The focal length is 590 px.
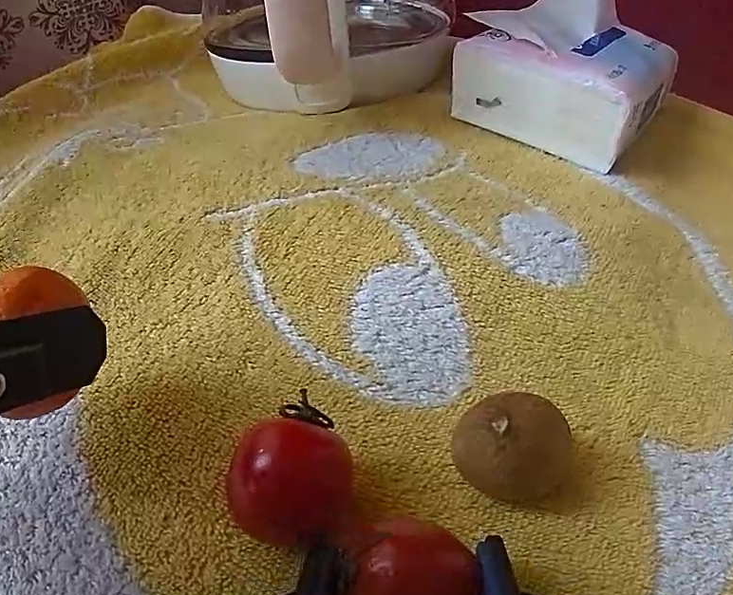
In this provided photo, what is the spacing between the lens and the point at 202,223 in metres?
0.220

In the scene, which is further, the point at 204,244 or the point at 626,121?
the point at 626,121

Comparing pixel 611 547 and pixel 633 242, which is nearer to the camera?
pixel 611 547

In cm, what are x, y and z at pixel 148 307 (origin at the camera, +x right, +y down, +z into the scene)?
(-7.5, 0.1, 19.1)

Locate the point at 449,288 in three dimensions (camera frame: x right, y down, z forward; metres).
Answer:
(0.027, -0.003, 0.187)

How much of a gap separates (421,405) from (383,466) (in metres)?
0.022

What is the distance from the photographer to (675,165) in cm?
27.6

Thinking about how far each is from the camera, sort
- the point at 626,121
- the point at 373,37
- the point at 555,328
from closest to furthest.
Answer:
the point at 555,328, the point at 626,121, the point at 373,37

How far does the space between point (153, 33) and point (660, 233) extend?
36.0 centimetres

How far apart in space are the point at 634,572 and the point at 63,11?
0.748m

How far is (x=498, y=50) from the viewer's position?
0.264 meters

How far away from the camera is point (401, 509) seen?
13.2 centimetres

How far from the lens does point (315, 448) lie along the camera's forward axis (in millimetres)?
119

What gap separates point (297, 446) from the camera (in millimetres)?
119

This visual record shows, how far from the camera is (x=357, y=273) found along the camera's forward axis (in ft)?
0.639

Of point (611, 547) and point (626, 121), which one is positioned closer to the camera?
point (611, 547)

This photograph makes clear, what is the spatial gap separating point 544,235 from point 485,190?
4.1 centimetres

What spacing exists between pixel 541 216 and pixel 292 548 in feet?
0.514

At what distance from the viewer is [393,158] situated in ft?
0.863

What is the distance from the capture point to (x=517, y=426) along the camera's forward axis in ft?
0.406

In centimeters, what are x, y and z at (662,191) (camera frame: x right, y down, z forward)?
(13.9, -5.6, 25.2)

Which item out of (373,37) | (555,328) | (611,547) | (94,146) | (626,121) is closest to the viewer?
(611,547)

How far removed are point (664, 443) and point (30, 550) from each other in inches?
6.86
